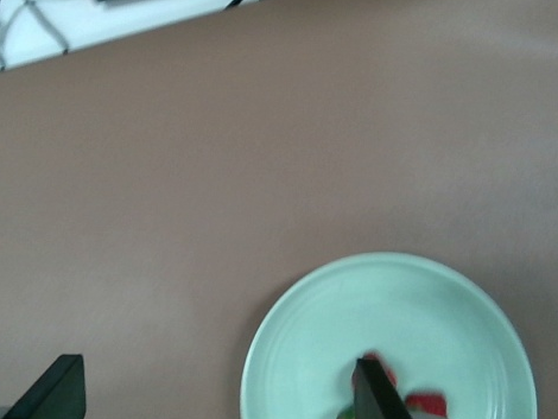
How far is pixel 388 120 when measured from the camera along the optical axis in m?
0.372

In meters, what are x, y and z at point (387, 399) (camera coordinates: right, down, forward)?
(0.029, 0.051, 0.125)

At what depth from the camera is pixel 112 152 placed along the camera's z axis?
14.49 inches

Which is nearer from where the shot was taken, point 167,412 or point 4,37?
point 167,412

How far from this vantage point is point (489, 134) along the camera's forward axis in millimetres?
370

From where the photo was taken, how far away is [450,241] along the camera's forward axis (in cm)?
35.8

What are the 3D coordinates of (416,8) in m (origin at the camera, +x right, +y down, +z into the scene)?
(0.113, -0.166, 0.386)

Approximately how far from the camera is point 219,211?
0.361 metres

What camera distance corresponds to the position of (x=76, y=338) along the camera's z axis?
0.347 meters

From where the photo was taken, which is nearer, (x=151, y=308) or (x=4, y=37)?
(x=151, y=308)

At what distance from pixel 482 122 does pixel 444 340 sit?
17.1 centimetres

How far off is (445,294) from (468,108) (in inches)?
5.86

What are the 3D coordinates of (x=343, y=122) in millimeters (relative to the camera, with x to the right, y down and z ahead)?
(51, -69, 372)

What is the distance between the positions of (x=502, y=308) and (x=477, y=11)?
0.782 ft

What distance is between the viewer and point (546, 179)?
1.199 ft

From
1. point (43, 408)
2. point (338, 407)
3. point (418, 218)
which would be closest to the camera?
point (43, 408)

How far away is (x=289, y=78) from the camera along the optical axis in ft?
1.238

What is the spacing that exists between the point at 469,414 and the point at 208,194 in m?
0.251

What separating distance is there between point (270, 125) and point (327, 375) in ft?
0.647

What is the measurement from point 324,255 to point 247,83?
0.153 meters

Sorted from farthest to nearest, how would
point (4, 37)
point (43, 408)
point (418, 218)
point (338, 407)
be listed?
point (4, 37)
point (418, 218)
point (338, 407)
point (43, 408)

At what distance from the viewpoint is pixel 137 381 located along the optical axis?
0.343 metres
